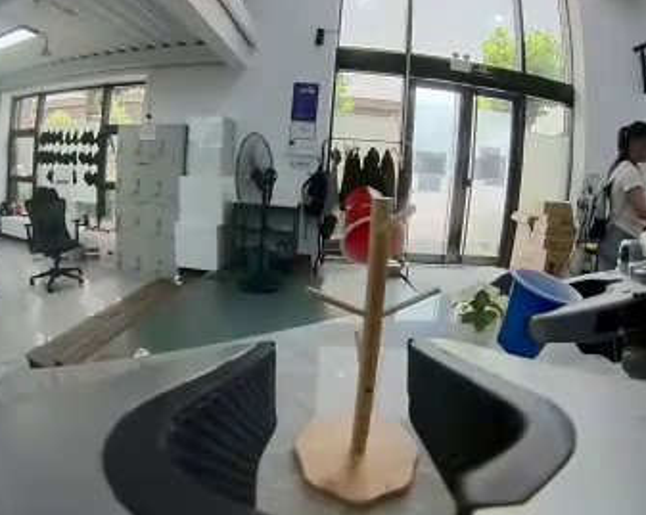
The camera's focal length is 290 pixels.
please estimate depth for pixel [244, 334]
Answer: Depth: 203.1 centimeters.
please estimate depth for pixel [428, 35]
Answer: Depth: 293.0 centimeters.
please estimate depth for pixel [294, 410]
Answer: Depth: 44.0 centimeters.
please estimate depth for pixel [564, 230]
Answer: Depth: 270.5 centimeters.
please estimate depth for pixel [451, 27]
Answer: Depth: 287.5 centimeters.
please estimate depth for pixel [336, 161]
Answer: Depth: 309.6 centimeters.
